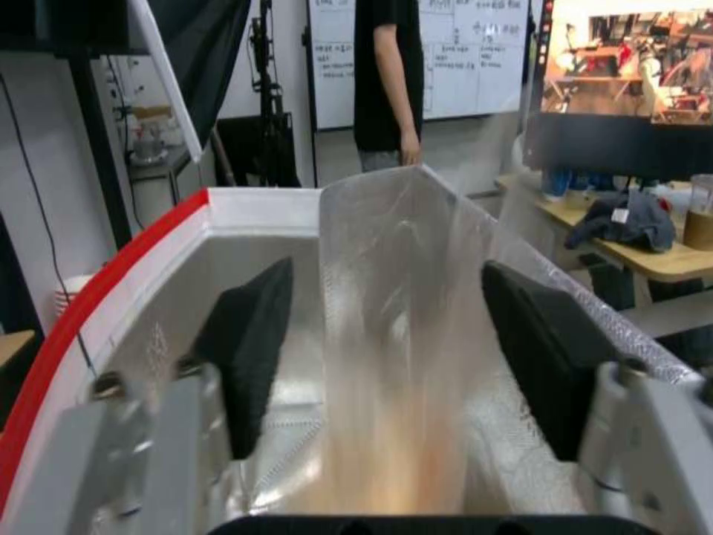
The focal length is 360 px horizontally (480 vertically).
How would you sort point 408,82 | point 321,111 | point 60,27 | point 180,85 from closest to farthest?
point 60,27, point 180,85, point 408,82, point 321,111

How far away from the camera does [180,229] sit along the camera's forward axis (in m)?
0.27

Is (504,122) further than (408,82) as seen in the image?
Yes

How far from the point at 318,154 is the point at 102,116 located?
1.54m

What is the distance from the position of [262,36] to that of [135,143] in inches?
25.78

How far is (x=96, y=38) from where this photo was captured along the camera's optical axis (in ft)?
2.90

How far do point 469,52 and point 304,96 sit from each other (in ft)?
3.61

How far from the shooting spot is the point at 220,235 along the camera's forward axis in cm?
30.5

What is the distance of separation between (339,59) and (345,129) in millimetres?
321

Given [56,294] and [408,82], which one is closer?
[56,294]

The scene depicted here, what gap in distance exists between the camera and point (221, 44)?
107.0 cm

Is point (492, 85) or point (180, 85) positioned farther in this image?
point (492, 85)

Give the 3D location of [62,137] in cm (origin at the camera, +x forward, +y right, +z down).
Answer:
(93.9, -79.2, -26.1)

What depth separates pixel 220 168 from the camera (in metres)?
2.41

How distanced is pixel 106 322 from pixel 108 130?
1196mm

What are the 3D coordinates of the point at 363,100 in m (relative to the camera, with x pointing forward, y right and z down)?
(1.496, 0.012, -0.525)

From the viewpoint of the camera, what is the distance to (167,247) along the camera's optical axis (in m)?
0.25

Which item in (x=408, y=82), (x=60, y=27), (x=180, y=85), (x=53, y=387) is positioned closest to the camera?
(x=53, y=387)

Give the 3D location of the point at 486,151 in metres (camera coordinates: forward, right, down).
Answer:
(2.794, 0.973, -0.686)

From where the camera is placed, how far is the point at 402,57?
1.41 m

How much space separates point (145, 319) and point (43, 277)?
2.937ft

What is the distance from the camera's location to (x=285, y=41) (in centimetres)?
217.8

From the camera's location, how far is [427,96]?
2.37 meters
